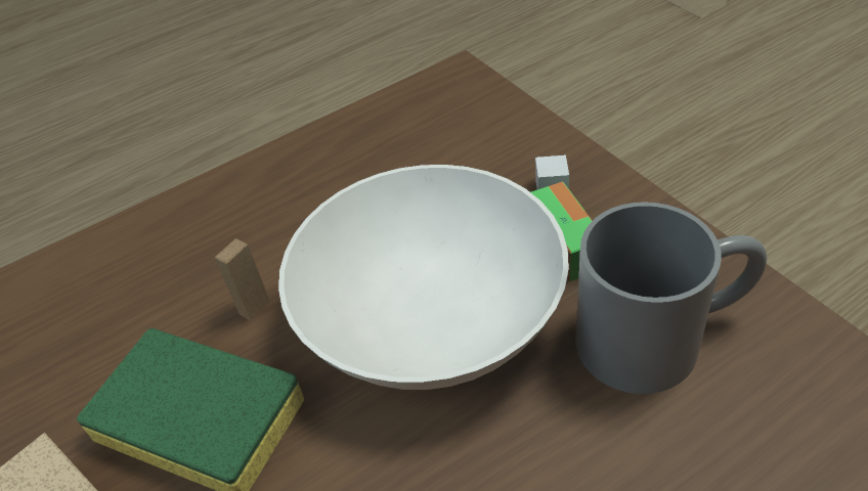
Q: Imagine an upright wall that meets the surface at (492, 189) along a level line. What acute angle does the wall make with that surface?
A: 20°
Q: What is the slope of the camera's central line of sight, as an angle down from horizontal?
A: 46°
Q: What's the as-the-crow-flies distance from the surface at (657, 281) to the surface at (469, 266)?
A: 11.8 centimeters
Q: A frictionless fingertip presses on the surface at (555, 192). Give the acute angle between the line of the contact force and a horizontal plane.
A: 90°
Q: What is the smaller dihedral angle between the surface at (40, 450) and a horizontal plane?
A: 0°
